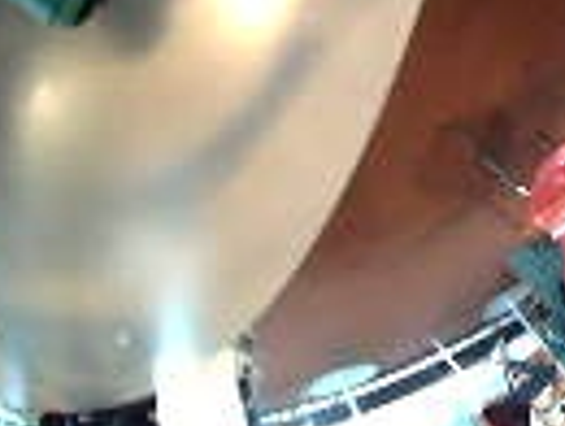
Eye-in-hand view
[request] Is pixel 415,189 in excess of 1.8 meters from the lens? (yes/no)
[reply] No.
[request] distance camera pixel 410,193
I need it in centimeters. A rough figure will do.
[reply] About 131 centimeters.
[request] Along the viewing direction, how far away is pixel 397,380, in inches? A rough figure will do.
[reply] About 121 inches.
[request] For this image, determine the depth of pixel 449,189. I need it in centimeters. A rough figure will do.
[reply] About 134 centimeters.
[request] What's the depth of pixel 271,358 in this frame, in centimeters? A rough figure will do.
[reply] About 219 centimeters.
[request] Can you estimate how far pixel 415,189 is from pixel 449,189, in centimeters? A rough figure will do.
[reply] About 19 centimeters.
